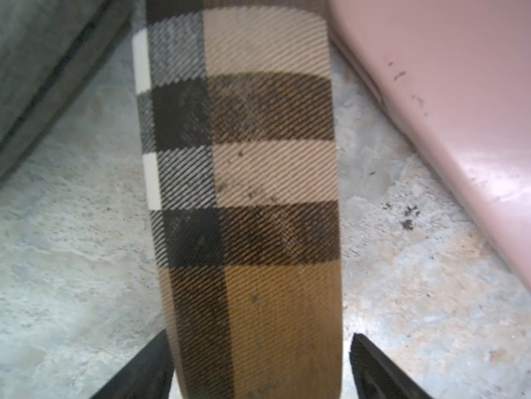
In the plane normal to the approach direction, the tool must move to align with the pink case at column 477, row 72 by 3.0 inches right and 3.7 inches up.
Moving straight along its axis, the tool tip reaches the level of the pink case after 1.2 inches.
